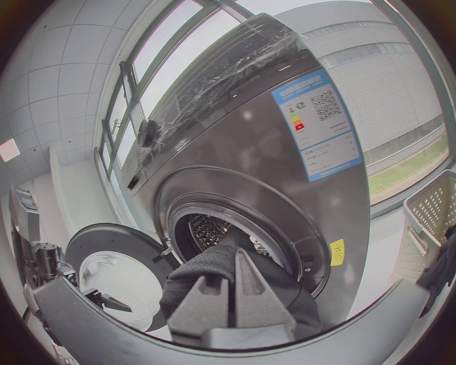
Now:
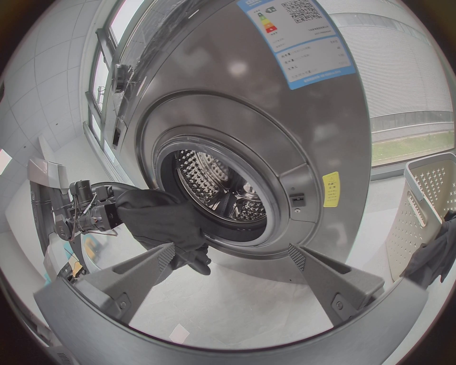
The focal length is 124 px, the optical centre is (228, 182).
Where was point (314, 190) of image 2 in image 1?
[323, 253]
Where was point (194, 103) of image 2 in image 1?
[220, 179]
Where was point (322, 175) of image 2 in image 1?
[330, 243]
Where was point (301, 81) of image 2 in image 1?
[318, 174]
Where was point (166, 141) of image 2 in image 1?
[186, 203]
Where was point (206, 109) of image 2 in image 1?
[231, 185]
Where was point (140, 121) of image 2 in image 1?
[161, 178]
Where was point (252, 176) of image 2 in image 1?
[268, 242]
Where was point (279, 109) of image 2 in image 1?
[297, 195]
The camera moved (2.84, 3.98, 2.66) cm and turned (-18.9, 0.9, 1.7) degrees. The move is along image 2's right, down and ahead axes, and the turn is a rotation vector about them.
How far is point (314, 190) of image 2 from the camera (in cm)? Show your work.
Match in image 1: (323, 253)
Lens distortion: too large to triangulate
Estimated depth ≈ 13.9 cm
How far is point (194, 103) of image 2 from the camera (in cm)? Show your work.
Match in image 1: (220, 179)
Lens distortion: too large to triangulate
Estimated depth ≈ 14.0 cm
